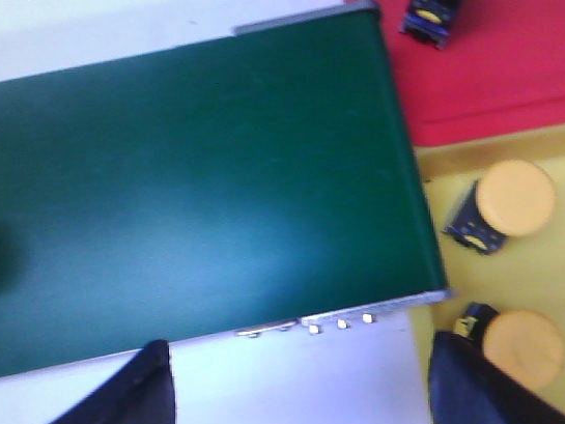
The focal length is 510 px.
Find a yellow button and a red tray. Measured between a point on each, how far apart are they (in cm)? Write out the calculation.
Yellow button: pixel (516, 196), depth ≈ 25.0 cm
Red tray: pixel (524, 64), depth ≈ 33.9 cm
Gap in the image plane ≈ 10.2 cm
Depth gap = 33.9 - 25.0 = 8.9 cm
Distance = √(gap in the image plane² + depth gap²) = √(10.2² + 8.9²) = 13.5 cm
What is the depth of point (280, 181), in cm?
26.1
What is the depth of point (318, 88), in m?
0.27
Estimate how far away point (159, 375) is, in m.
0.10
